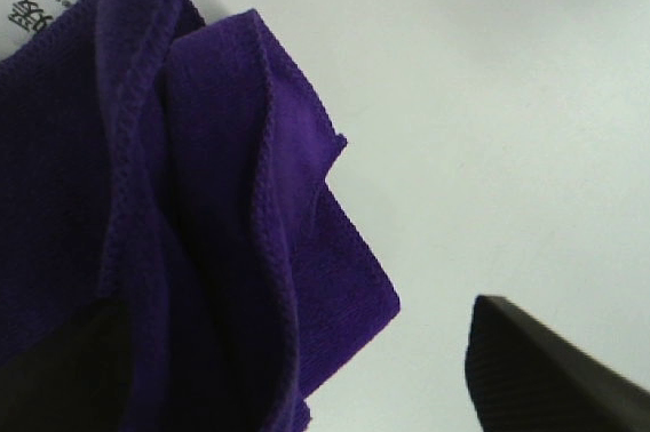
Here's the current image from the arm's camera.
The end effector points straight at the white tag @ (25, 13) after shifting 8.3 centimetres to the left and 6.1 centimetres up.
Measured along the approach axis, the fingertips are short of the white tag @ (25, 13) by 8.3 centimetres.
